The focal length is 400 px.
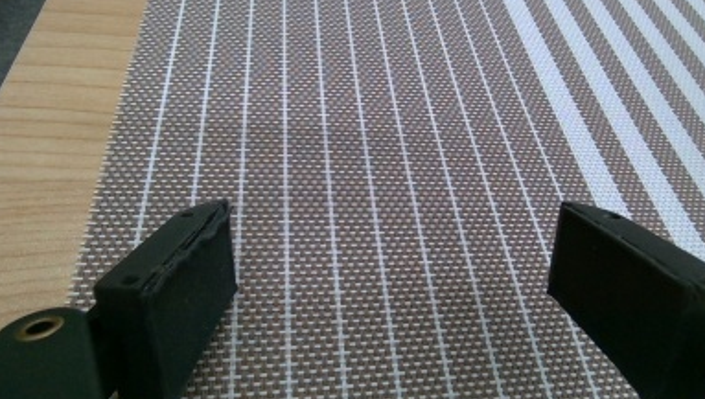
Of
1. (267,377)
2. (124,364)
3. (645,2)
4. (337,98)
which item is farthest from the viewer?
(645,2)

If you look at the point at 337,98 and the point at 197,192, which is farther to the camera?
the point at 337,98

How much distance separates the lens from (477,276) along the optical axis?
11.2 cm

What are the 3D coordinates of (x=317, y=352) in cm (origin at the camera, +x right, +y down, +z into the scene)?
(-0.8, 3.7, 9.5)

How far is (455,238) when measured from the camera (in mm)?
117

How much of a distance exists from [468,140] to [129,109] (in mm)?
110

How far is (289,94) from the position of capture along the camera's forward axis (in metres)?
0.136

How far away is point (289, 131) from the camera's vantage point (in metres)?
0.128

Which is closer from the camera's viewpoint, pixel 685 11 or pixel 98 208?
pixel 98 208

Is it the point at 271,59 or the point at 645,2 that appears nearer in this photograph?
the point at 271,59

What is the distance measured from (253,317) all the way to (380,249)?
0.125ft

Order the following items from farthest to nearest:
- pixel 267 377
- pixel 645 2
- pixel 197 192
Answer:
pixel 645 2 → pixel 197 192 → pixel 267 377

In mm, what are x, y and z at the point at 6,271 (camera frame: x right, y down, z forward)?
(-82, 17, 95)

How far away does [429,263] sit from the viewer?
0.111 meters

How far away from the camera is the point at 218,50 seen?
142 mm

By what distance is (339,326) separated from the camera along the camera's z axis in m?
0.099

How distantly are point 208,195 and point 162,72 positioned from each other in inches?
2.02

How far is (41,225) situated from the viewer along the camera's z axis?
0.102 meters

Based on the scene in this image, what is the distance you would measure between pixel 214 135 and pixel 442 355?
9.1 centimetres

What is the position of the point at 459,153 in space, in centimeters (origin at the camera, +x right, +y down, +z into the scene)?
(3.6, -1.5, 13.4)

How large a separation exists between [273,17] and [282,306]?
0.113m

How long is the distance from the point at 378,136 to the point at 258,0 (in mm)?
79

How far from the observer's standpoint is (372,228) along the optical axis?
114 millimetres
